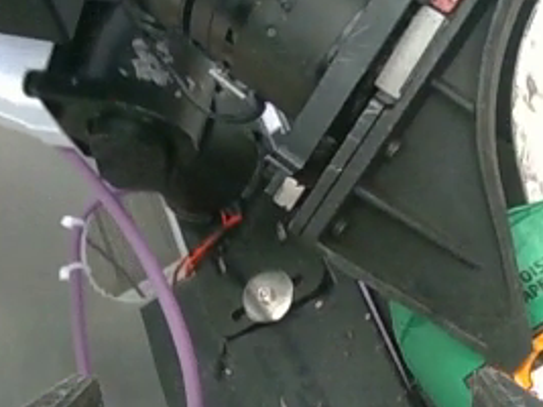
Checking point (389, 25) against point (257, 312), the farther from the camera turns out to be point (257, 312).
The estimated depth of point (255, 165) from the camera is 46 centimetres.
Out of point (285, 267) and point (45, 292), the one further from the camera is point (45, 292).
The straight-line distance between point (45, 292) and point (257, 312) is 16 centimetres.
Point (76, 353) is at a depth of 48 centimetres.
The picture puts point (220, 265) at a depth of 46 centimetres.
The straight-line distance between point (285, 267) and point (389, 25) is 22 centimetres.
